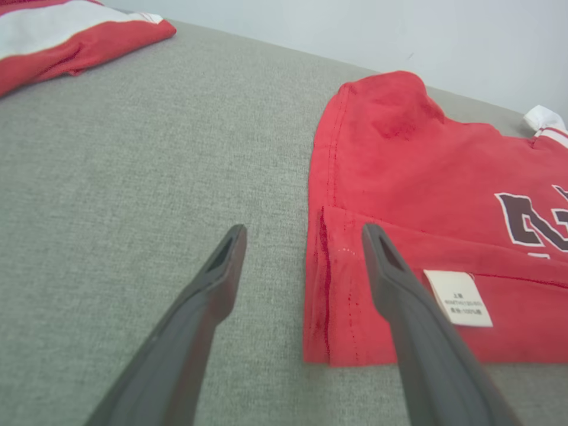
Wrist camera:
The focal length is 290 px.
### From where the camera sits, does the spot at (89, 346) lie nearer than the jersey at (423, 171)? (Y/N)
Y

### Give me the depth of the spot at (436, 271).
roughly 0.15 m

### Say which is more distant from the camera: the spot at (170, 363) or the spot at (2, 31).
the spot at (2, 31)

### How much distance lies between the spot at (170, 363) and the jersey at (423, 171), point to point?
roughly 0.20 m

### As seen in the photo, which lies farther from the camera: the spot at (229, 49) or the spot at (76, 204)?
the spot at (229, 49)

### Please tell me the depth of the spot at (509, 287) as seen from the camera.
roughly 0.15 m

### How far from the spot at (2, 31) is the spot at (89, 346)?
roughly 0.23 m

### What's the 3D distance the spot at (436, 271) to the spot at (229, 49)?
roughly 0.29 m

